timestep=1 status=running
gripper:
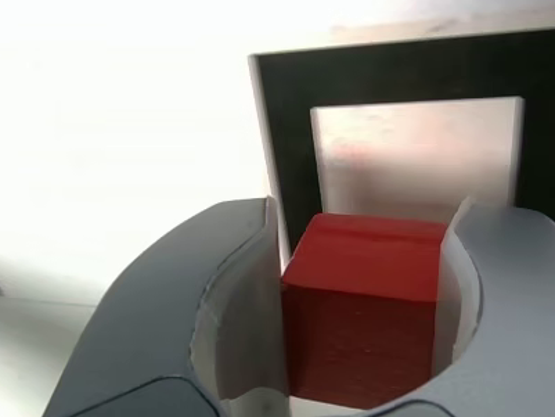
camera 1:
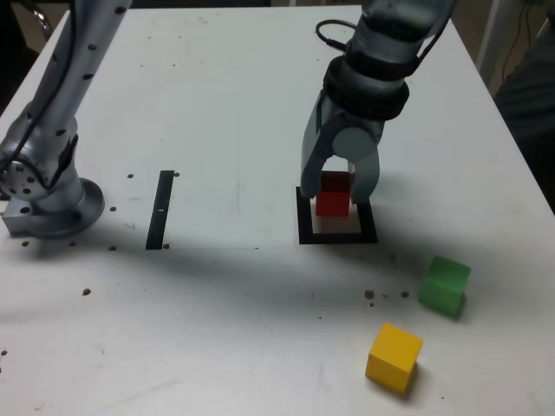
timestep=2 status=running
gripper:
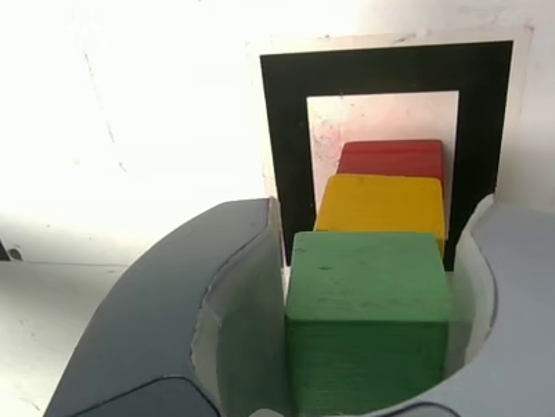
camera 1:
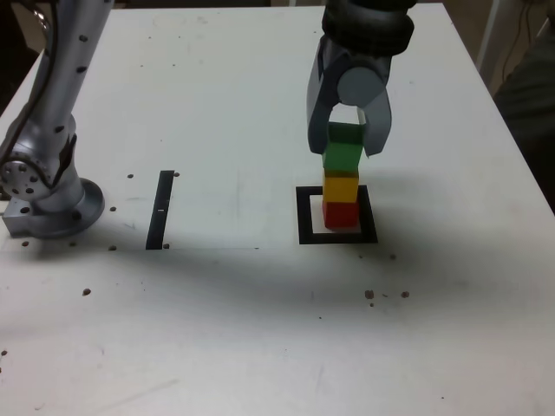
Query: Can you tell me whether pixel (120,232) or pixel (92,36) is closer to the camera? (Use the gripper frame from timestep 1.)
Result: Pixel (92,36) is closest.
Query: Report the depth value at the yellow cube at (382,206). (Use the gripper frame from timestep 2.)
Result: I'd estimate 18.2 centimetres.
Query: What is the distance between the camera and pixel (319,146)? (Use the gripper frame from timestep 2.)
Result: The camera is 24.1 centimetres from pixel (319,146).
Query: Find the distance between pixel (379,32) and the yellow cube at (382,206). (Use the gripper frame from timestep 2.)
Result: Close to 7.3 centimetres.
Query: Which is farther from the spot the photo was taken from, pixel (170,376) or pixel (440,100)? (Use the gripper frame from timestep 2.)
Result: Pixel (440,100) lies farther out.
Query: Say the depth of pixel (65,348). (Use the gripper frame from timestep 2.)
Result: Depth: 35.2 centimetres.
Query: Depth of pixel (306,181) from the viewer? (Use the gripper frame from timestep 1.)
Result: 19.1 centimetres, roughly.
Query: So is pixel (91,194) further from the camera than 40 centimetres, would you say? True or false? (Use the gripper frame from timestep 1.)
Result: false
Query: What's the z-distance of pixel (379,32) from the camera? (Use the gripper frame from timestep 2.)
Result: It's roughly 21.3 centimetres from the lens.
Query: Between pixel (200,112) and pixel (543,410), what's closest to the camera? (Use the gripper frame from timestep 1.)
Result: It's pixel (543,410).
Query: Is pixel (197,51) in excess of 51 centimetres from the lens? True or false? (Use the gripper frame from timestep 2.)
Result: false
